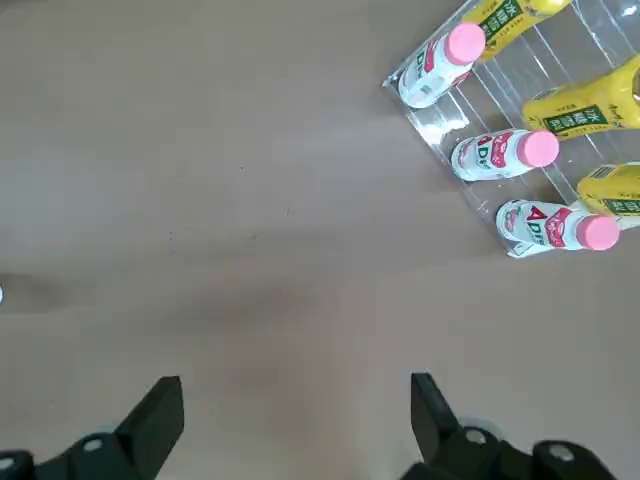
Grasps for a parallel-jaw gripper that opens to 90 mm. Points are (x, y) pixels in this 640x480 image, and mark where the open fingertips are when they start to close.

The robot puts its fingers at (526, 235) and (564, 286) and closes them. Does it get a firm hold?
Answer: No

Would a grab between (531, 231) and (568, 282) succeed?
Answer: No

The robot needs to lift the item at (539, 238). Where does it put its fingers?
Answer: [[569, 255], [583, 203]]

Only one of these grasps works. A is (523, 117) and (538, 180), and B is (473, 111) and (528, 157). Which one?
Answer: A

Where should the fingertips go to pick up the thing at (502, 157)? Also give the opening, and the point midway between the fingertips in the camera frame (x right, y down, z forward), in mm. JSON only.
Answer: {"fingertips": [[515, 124], [520, 180]], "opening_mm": 64, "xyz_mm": [227, -103, 443]}

